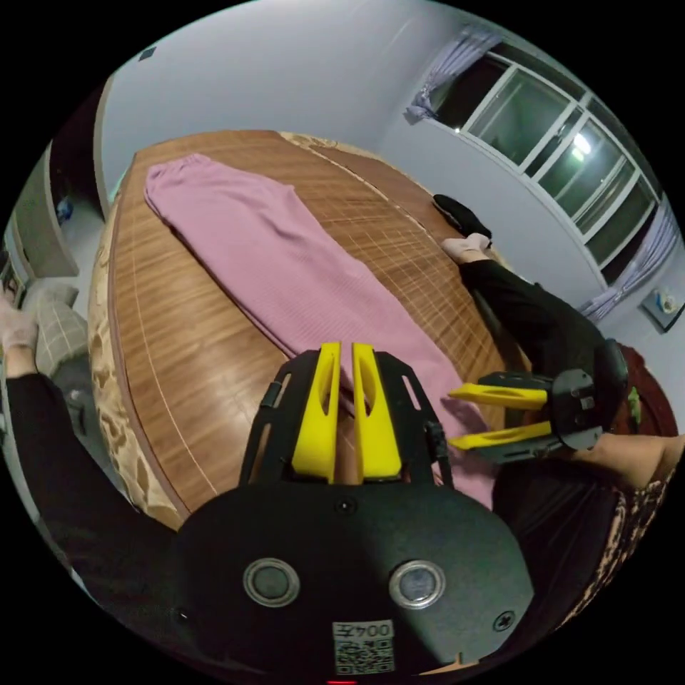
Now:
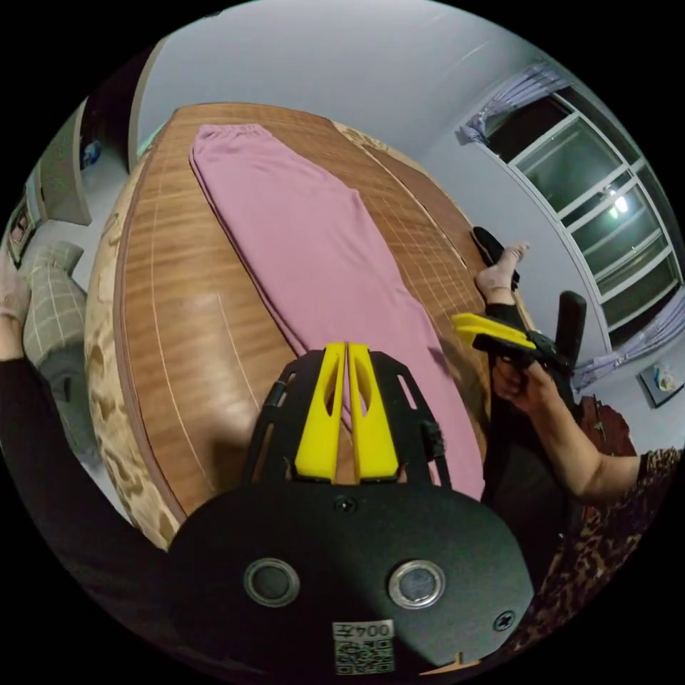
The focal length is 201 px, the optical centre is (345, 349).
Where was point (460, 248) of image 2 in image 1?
[418, 215]
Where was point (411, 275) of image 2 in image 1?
[357, 241]
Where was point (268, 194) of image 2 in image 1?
[216, 206]
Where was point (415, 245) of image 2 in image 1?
[362, 217]
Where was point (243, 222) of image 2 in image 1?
[197, 230]
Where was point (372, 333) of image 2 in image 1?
[312, 288]
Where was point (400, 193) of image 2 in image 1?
[347, 179]
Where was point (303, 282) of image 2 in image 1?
[245, 261]
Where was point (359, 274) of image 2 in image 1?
[297, 246]
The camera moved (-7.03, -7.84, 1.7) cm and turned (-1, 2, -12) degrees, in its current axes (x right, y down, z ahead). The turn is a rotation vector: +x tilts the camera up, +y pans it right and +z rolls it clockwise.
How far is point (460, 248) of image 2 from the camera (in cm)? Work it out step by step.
Match in image 1: (418, 215)
Lens distortion: too large to triangulate
Estimated depth: about 61.2 cm
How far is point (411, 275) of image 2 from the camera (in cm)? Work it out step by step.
Match in image 1: (357, 241)
Lens distortion: too large to triangulate
Estimated depth: about 36.6 cm
